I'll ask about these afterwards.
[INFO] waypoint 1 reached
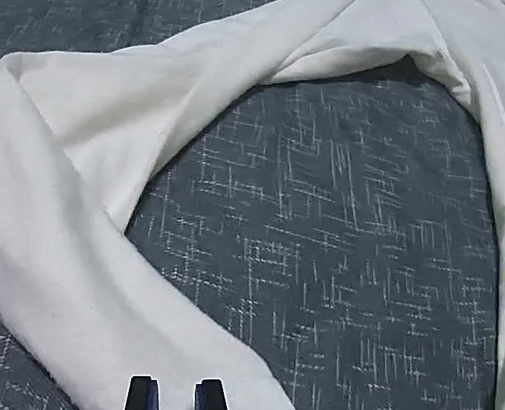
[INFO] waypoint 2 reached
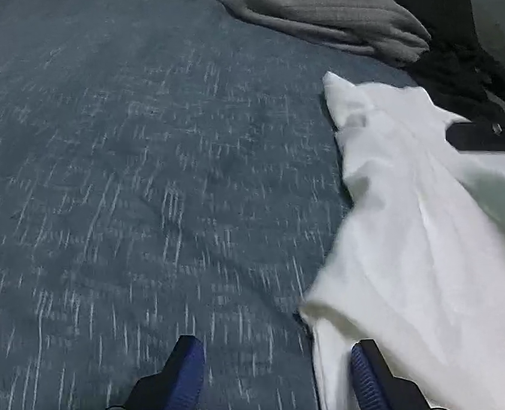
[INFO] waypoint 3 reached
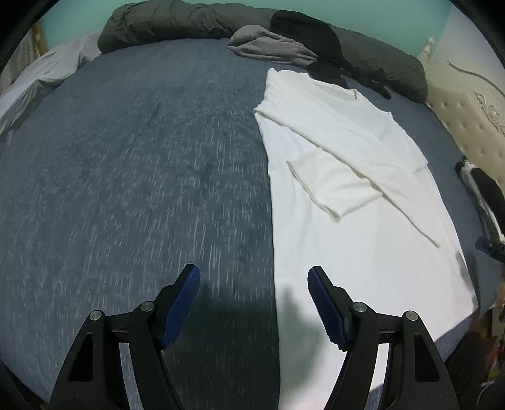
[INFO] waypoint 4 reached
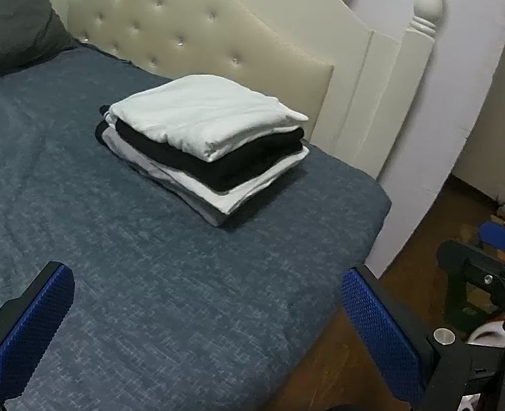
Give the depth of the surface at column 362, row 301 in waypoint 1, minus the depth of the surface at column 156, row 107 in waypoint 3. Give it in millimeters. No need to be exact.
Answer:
-60
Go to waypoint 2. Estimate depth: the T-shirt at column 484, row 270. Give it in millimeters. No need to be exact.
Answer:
161
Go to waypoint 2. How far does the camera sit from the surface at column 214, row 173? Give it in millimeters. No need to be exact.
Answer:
170
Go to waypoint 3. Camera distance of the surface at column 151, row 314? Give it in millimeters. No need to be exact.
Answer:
65
